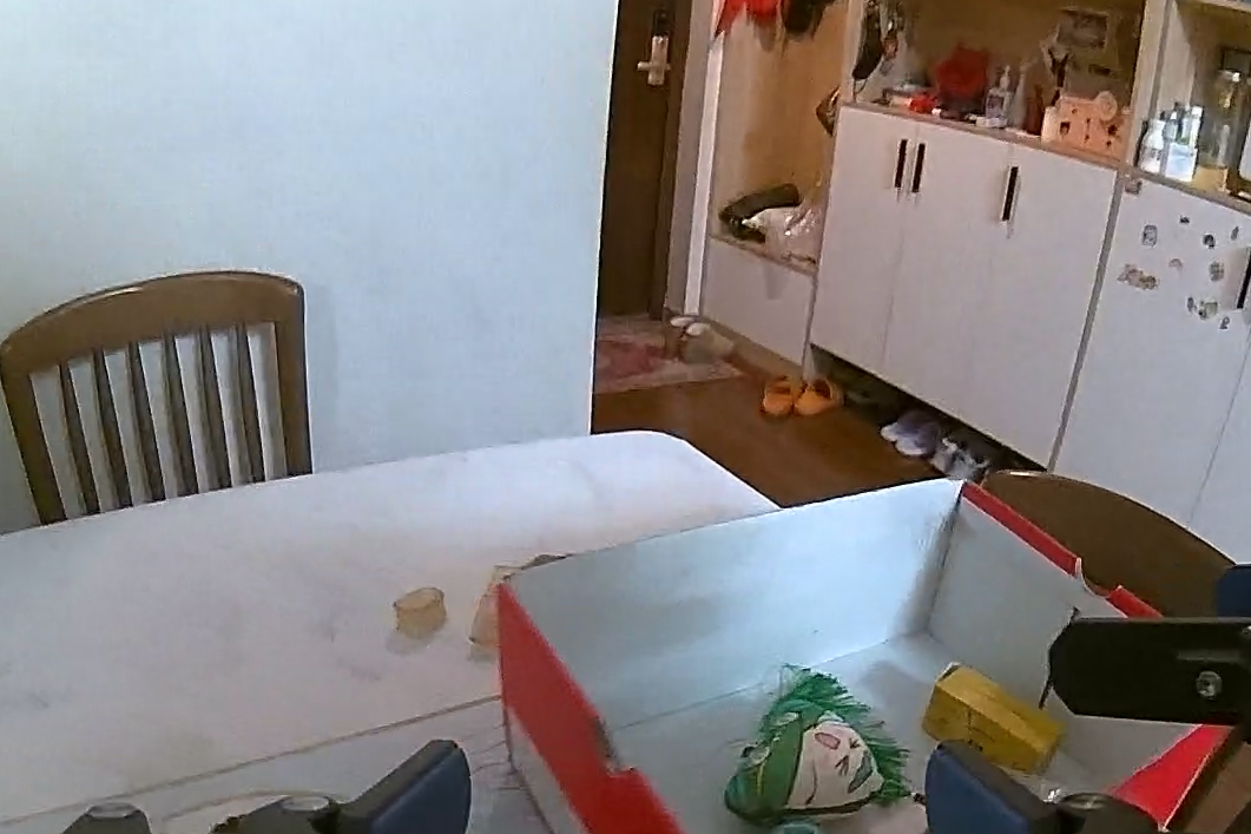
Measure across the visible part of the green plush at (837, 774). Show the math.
Real span ≈ 7.1 cm
Opposite edges: (757, 731), (888, 802)
Apparent span = sqrt((888 - 757)^2 + (802 - 731)^2) = 149 px
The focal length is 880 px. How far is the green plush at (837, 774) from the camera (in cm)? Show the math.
Distance from the camera = focal length * real span / apparent span = 880 * 7.1 / 149 = 41.9 cm
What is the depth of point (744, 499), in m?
0.687
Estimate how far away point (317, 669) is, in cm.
46.5
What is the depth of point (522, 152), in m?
1.278
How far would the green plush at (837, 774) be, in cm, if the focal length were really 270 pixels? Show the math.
Distance from the camera = focal length * real span / apparent span = 270 * 7.1 / 149 = 12.9 cm
